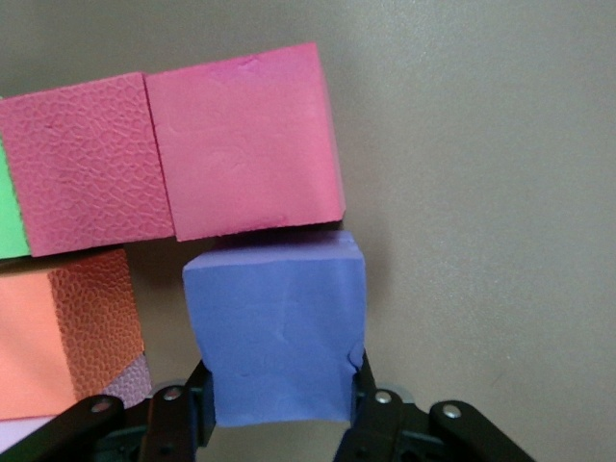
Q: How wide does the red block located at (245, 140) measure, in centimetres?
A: 6.1 centimetres.
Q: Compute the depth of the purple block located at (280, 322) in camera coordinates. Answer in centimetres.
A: 12.2 centimetres.
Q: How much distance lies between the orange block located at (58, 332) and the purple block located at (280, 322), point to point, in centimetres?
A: 9.4 centimetres.
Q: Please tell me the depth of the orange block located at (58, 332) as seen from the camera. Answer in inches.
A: 5.8 inches.
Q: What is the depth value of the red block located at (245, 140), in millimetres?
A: 127 millimetres.
